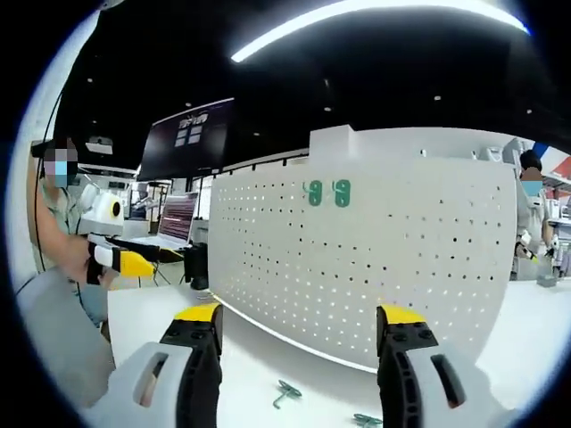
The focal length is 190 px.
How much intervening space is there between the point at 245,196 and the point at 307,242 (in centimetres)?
19.7

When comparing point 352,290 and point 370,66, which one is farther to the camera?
point 370,66

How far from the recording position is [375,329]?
0.252 metres

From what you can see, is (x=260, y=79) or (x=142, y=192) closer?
(x=260, y=79)

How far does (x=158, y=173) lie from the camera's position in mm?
733

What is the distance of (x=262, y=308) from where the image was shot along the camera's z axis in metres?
0.395

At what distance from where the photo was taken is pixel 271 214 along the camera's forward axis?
15.17 inches

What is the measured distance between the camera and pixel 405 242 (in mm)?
237

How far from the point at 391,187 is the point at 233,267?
404 millimetres

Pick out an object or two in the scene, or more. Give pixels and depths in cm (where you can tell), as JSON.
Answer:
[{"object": "white perforated mounting plate", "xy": [375, 259], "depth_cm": 26.3}, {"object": "dark wall screen", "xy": [183, 137], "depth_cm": 70.1}, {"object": "person", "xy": [531, 214]}, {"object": "laptop", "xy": [169, 233], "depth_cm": 78.0}]

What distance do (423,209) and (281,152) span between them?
12.996 feet

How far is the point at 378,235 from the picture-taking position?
262 millimetres

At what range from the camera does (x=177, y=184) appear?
3.389 metres

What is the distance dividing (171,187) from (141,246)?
414.5cm

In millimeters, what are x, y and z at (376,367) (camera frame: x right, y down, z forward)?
(143, 268, 238)

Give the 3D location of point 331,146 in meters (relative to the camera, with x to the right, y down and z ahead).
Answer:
(0.558, -1.160, 2.840)

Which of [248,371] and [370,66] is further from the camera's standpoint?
[370,66]

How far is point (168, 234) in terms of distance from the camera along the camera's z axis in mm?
785
